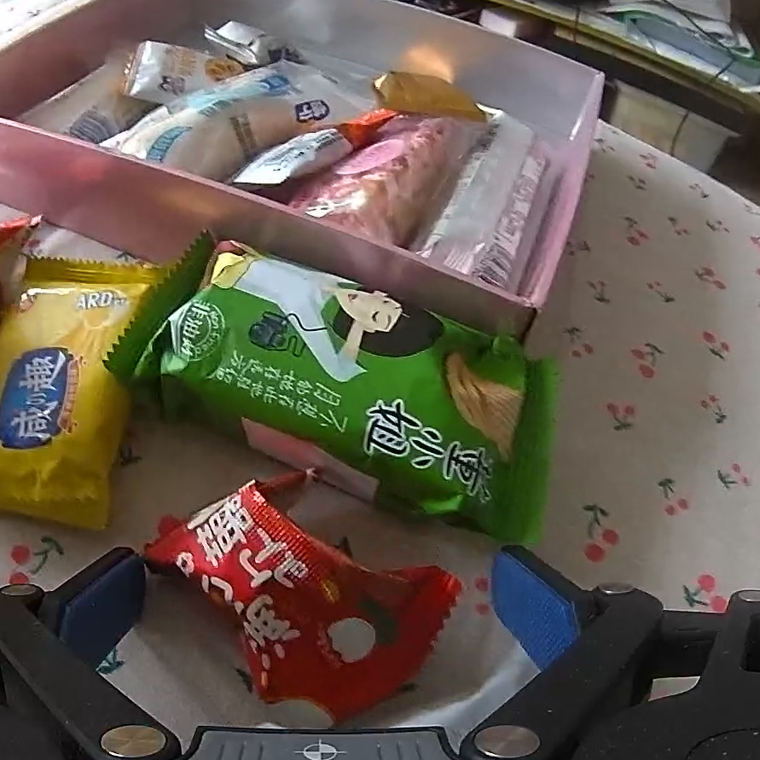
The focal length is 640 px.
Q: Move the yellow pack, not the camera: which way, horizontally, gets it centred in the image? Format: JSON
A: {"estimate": "right"}
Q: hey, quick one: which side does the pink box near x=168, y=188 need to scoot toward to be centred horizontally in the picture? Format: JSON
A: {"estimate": "right"}
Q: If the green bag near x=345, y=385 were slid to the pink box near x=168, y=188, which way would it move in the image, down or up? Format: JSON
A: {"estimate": "up"}
